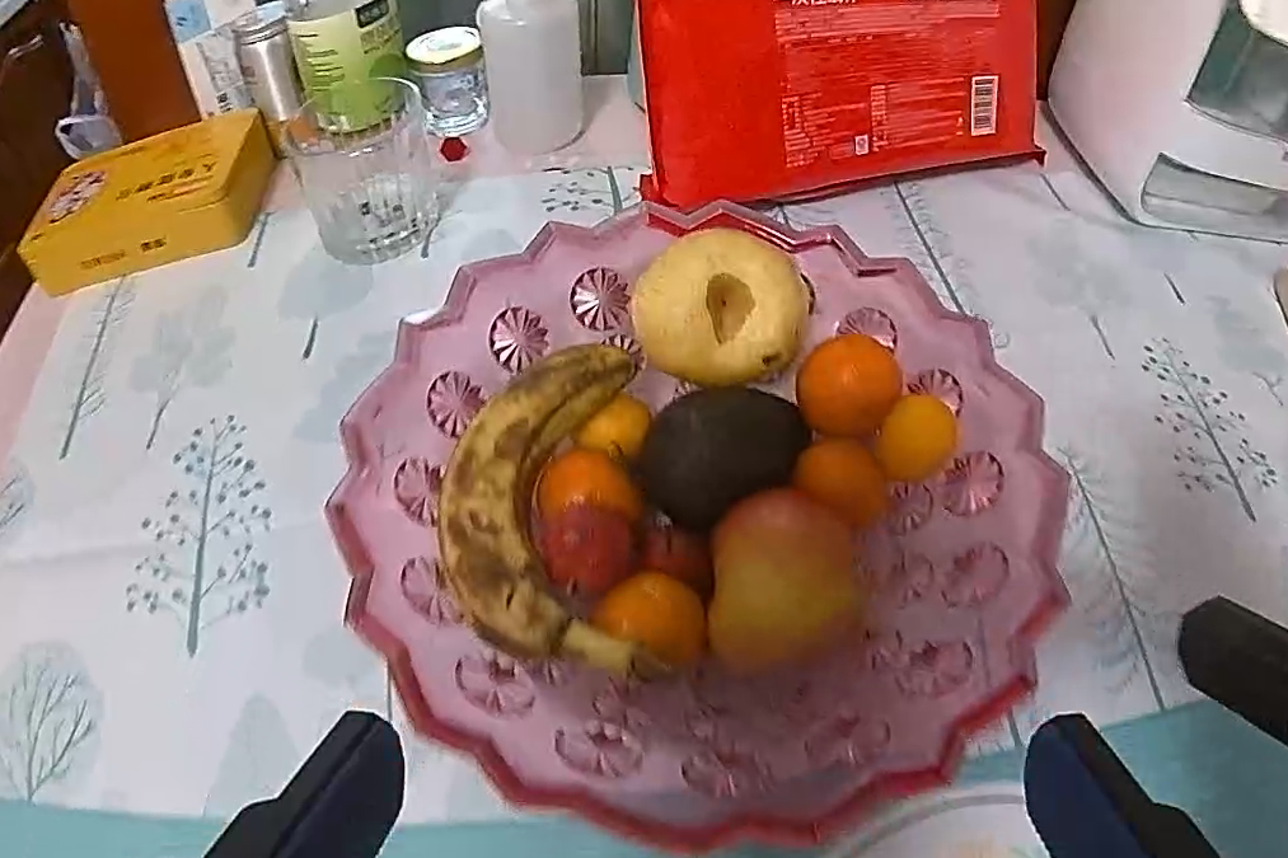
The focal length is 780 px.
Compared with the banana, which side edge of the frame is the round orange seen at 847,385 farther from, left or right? left
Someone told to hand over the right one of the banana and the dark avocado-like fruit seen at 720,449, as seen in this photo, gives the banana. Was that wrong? yes
